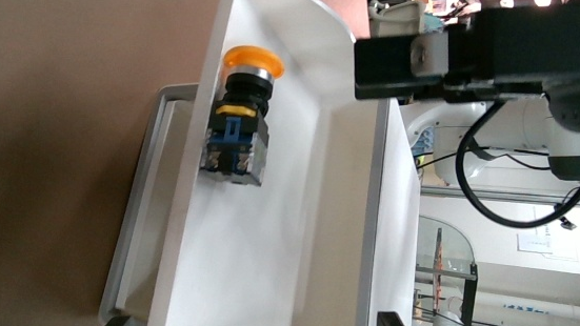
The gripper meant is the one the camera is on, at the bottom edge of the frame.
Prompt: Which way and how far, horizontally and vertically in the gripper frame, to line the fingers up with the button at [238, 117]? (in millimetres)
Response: The alignment correction needed for the button at [238, 117] in the gripper's own frame is 19 millimetres left and 86 millimetres up.

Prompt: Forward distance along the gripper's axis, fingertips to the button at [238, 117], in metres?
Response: Moving straight along its axis, the tool tip reaches the level of the button at [238, 117] after 0.104 metres.

